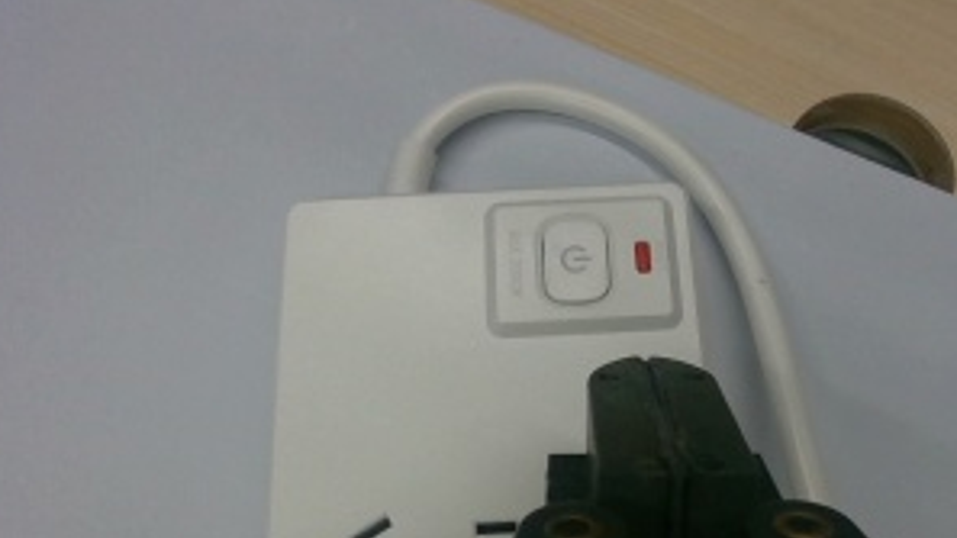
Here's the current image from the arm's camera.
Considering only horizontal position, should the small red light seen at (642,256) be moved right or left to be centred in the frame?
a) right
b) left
b
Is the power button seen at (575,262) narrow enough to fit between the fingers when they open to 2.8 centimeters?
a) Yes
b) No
a
